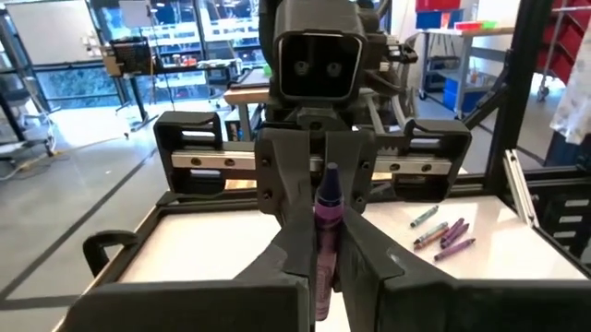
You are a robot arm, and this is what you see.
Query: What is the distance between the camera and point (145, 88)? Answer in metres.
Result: Point (145, 88) sits about 3.834 m away.
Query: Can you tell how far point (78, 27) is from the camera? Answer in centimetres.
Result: 360.3 cm or so.
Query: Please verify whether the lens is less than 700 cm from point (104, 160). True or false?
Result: true
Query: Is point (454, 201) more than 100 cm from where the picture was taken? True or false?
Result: false
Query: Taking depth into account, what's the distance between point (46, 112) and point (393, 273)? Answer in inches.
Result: Approximately 196.5 in.
